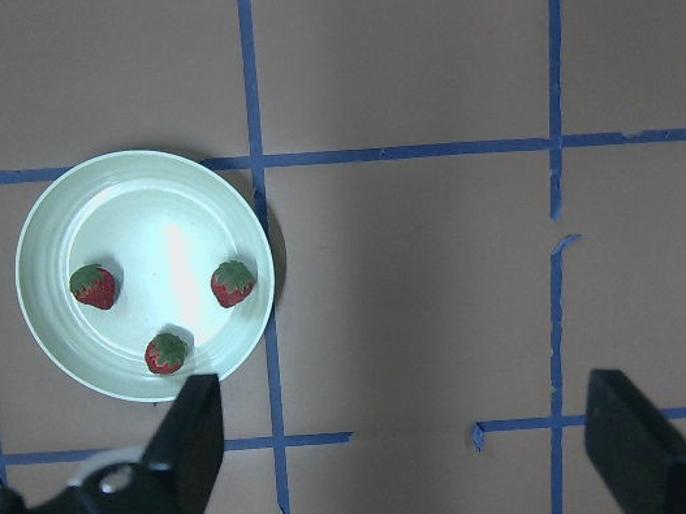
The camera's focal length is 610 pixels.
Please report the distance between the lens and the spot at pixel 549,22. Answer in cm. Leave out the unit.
46.4
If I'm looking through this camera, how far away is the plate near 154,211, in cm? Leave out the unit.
48.4
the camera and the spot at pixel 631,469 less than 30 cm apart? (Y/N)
Y.
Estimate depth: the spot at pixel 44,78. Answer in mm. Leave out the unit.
472
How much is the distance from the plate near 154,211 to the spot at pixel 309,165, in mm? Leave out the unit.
127
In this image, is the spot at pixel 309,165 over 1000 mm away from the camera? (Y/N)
N.
